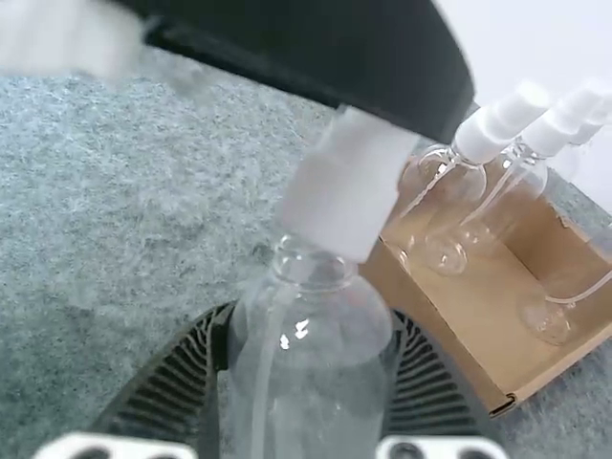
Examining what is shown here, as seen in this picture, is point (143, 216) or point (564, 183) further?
point (564, 183)

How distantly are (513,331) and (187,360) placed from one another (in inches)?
10.03

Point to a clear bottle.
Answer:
(307, 355)

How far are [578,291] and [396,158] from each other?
10.88 inches

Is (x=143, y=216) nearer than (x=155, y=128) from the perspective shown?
Yes

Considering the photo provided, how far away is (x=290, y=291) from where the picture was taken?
4.01 inches

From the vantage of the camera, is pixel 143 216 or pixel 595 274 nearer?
pixel 143 216

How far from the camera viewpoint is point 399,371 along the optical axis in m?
0.099

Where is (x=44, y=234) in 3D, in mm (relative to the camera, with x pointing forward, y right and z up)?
(233, -146, -2)

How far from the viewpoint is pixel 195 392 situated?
90 mm

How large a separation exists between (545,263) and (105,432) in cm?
32.3

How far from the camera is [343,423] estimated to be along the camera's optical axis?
0.108 meters

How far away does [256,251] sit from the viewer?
0.269 m

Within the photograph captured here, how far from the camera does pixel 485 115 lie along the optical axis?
19.6 centimetres

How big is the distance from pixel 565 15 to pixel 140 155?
1.306 ft

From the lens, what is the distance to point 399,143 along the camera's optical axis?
0.092 m

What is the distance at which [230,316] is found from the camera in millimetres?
118

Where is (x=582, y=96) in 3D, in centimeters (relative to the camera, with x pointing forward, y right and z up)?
(20.9, 12.9, 6.5)
